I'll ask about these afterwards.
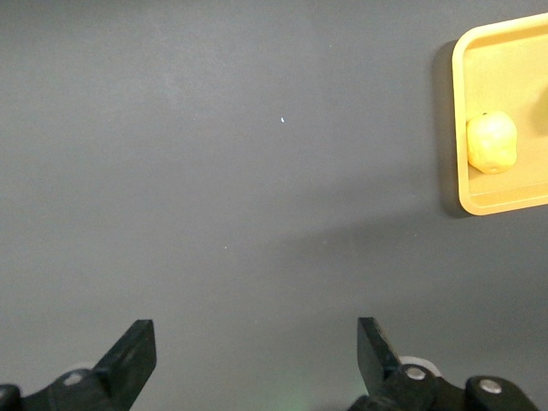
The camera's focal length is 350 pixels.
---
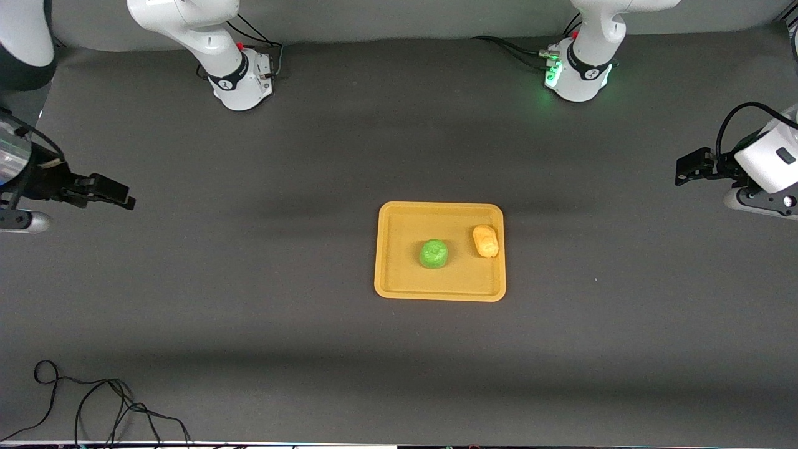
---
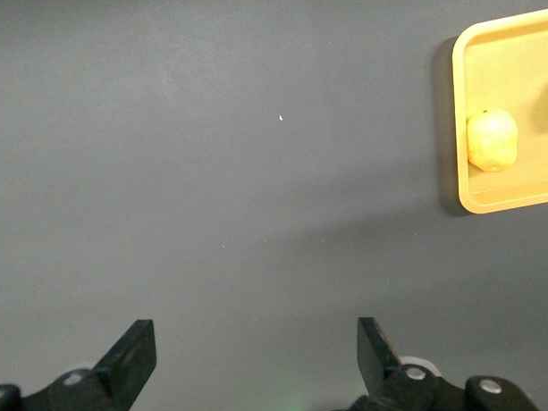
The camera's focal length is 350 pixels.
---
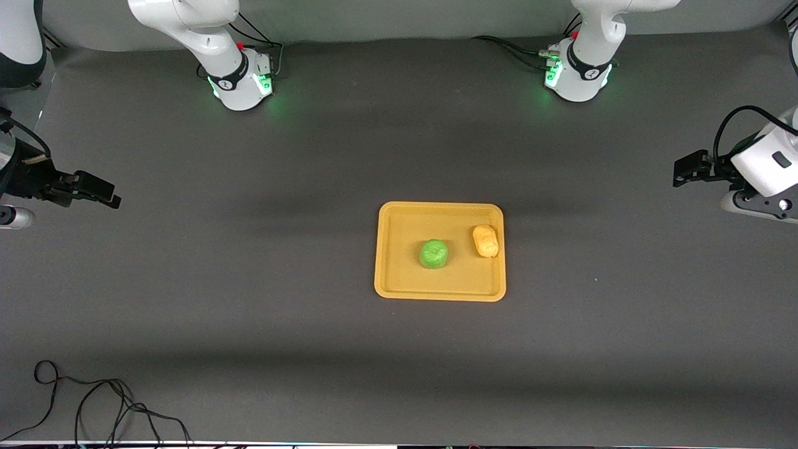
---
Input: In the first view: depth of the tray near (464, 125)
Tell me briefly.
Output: About 0.484 m.
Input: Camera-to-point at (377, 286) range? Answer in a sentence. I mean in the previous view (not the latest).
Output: It's about 0.579 m away.
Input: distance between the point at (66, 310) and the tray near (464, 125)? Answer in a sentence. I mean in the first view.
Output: I get 0.704 m.
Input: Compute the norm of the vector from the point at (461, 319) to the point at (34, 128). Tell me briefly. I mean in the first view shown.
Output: Somewhere around 0.760 m.
